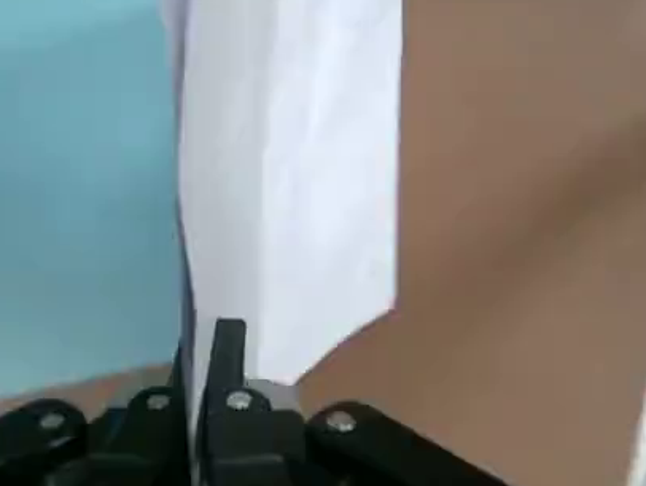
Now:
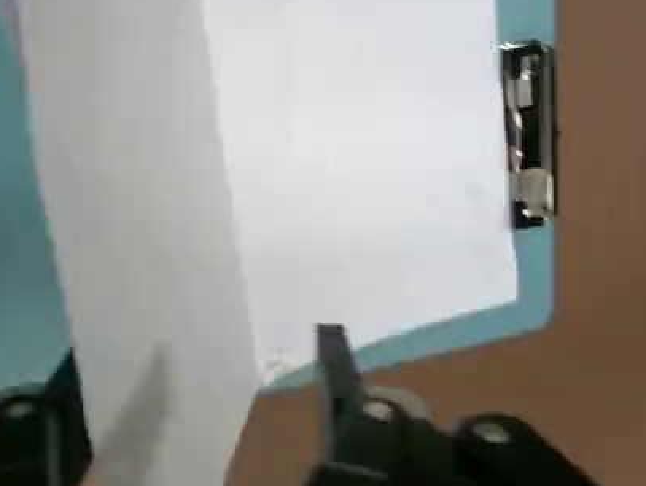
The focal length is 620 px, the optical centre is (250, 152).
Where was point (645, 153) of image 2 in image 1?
[421, 173]
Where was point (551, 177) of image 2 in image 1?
hidden
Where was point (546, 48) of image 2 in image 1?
hidden
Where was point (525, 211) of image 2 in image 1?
hidden
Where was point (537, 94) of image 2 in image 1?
hidden
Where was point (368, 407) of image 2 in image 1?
on the gripper
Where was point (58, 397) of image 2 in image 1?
on the gripper
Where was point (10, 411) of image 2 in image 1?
on the gripper
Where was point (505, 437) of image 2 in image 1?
on the gripper
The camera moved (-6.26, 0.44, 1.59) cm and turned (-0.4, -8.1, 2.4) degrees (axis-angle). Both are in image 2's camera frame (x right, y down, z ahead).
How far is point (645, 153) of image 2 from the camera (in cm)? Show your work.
In image 1: (421, 173)
Lens distortion: small
Without the rotation = (421, 173) rotated by (0.4, 8.1, -2.4) degrees = (520, 160)
Disparity in x = 520 - 645 = -125 px
Pixels from centre = 520 - 250 = 270 px
Depth = (focal length × move right - pixels from centre × move ahead) / disparity = (620 × (-6.26) - 270 × 1.59) / (-125) = (-3881.2 - 429.3) / (-125) = -4310.5 / (-125) = 34.5 cm
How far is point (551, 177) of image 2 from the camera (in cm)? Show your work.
In image 1: hidden, so can't triangulate
Estimated depth ≈ 32.3 cm
